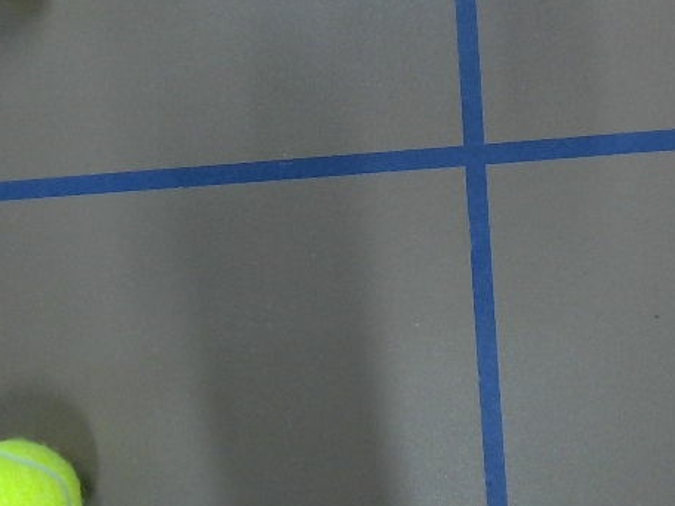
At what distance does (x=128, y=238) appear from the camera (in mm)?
359

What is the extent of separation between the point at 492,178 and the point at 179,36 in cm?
17.3

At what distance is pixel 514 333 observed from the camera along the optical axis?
13.27 inches

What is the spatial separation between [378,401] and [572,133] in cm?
16.4

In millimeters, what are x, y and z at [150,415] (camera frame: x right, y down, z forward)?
(-97, 84, 366)

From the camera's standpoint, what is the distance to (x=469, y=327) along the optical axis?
34.0 centimetres

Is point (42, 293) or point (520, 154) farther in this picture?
point (42, 293)

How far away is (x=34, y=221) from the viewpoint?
365 mm

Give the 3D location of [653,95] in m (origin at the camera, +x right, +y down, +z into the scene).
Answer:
(0.152, -0.076, 0.318)

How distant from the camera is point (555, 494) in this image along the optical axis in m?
0.341

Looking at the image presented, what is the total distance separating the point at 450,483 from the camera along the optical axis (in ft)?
1.141

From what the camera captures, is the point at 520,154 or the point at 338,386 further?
the point at 338,386

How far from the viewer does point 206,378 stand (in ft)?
1.181

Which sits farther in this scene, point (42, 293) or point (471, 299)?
point (42, 293)

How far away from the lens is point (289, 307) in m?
0.351

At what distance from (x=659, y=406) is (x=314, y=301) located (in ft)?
0.583

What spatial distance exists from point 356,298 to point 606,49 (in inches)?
6.80

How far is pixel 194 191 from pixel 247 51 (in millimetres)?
76

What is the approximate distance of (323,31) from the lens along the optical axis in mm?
336

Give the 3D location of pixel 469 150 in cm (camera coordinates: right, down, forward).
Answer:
(6.5, -5.1, 33.2)

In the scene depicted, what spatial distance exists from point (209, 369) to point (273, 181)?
0.102 meters
